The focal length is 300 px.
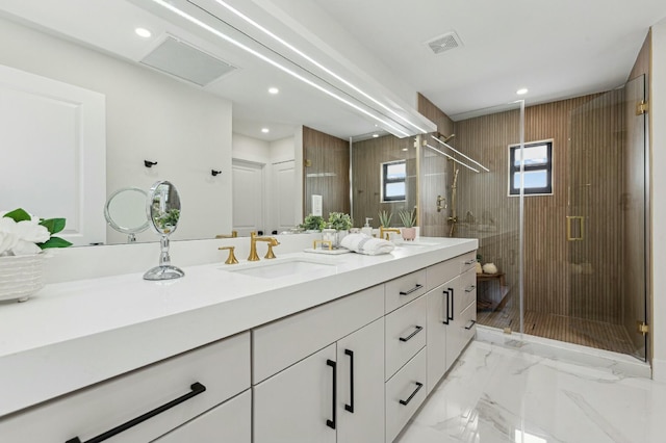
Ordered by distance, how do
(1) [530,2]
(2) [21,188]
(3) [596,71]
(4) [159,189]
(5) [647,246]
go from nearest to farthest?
(2) [21,188] < (4) [159,189] < (1) [530,2] < (5) [647,246] < (3) [596,71]

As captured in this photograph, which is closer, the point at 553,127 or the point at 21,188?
the point at 21,188

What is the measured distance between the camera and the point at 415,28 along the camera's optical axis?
2051mm

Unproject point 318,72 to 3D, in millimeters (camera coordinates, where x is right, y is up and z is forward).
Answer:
(-85, 906, 1830)

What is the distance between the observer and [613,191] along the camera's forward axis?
258 cm

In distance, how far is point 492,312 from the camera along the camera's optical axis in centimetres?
301

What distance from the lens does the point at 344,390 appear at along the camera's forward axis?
3.47 ft

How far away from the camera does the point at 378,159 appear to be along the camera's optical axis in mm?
2533

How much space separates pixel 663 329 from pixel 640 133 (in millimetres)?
1405

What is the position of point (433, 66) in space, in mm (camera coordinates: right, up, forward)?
(844, 1307, 2535)

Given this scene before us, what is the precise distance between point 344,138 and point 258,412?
1824 mm

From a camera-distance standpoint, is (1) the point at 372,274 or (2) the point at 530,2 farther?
(2) the point at 530,2

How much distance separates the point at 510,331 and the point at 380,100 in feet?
7.67

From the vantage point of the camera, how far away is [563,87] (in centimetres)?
297

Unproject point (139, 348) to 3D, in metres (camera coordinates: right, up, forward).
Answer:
(-0.35, -0.23, 0.55)

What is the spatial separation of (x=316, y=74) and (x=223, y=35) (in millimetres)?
612

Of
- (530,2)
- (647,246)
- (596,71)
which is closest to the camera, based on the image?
(530,2)

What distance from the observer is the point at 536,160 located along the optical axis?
11.3 feet

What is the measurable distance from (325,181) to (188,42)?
107 centimetres

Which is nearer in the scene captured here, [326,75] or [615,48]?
[326,75]

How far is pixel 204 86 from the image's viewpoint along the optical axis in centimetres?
129

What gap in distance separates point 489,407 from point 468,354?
2.46 feet

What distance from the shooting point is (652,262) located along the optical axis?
82.4 inches
